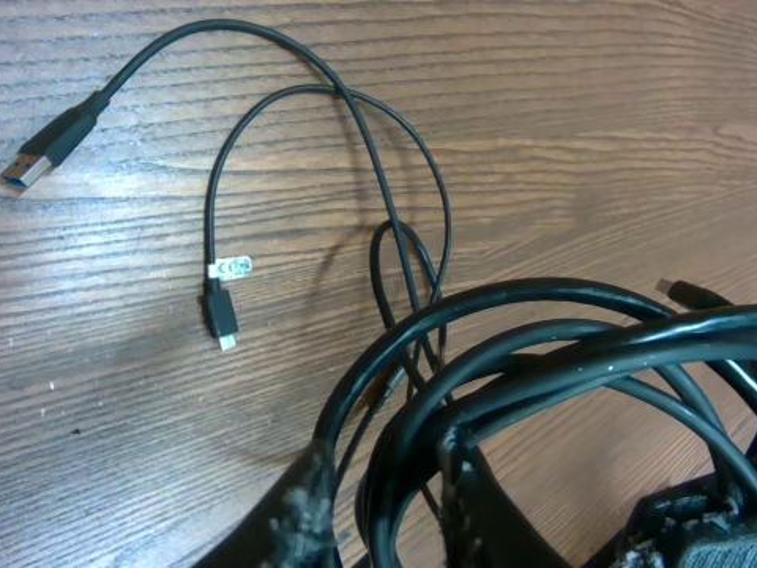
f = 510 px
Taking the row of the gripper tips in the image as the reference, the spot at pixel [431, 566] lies below it.
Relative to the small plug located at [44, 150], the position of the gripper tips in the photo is lower.
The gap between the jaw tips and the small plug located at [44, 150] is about 186 millimetres.
